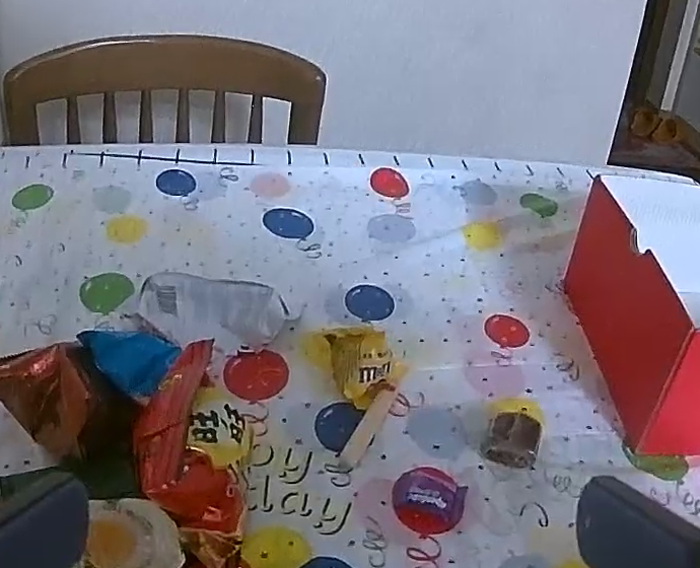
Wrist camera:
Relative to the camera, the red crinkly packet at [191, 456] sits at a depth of 35.9 cm.
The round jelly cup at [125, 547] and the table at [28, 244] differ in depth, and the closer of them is the round jelly cup.
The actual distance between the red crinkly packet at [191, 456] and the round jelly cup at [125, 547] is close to 5.6 cm.
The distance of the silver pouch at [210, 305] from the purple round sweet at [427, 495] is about 20.1 cm.
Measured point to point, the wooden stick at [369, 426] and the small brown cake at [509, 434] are 8.7 cm apart.
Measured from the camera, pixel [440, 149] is 154.0 cm away.
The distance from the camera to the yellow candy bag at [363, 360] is 48.5 cm.
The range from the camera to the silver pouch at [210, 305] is 51.9 cm.
